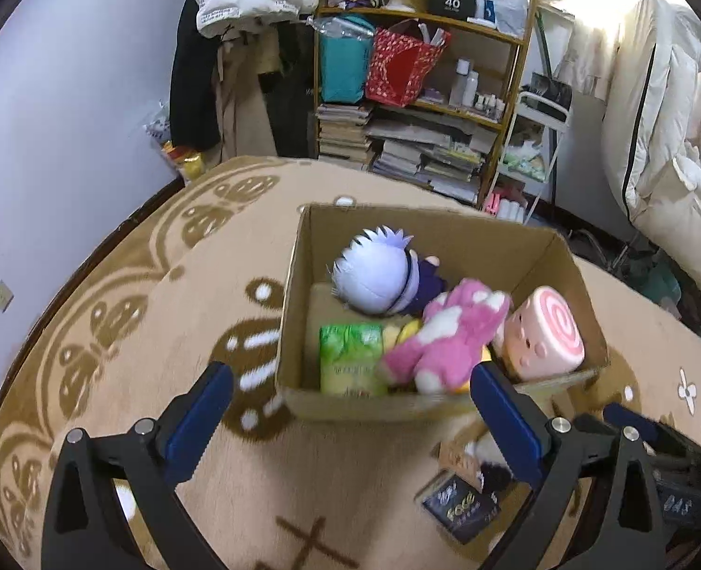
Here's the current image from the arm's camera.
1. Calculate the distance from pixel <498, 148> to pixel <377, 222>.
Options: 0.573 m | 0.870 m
0.870 m
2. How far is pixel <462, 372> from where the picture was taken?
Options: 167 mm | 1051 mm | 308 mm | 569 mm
167 mm
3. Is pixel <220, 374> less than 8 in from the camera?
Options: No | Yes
Yes
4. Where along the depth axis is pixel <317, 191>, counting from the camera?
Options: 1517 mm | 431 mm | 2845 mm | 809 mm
431 mm
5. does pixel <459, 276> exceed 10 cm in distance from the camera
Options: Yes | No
Yes
